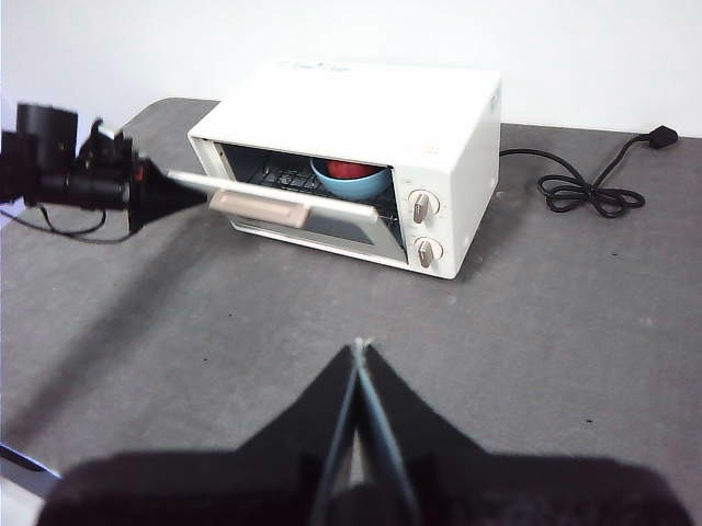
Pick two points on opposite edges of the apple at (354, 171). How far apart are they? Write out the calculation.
Physical size ~ 5.4 cm
Opposite edges: (328, 168), (372, 173)
Size in the image = sqrt((372 - 328)**2 + (173 - 168)**2) = 44 px
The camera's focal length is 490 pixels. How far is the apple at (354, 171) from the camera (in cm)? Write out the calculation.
Distance = focal length * physical size / size in the image = 490 * 5.4 / 44 = 60.1 cm
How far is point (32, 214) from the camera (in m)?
0.92
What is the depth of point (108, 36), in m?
1.08
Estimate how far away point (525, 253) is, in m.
0.68
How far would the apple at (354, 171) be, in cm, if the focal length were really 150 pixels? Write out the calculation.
Distance = focal length * physical size / size in the image = 150 * 5.4 / 44 = 18.4 cm
